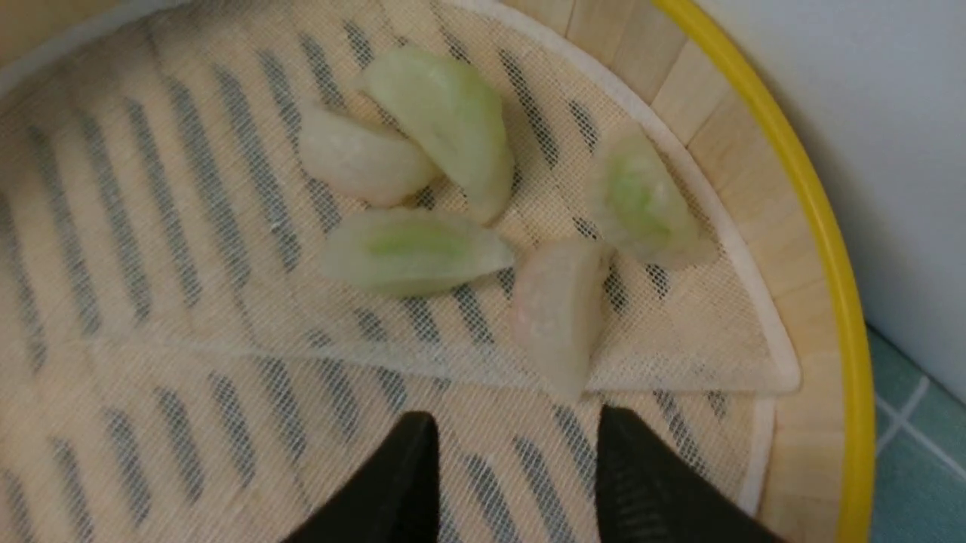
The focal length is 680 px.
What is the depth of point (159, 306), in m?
0.199
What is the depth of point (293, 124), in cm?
21.3
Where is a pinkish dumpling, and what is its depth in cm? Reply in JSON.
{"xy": [558, 311], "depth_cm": 20.0}
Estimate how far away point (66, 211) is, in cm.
20.2
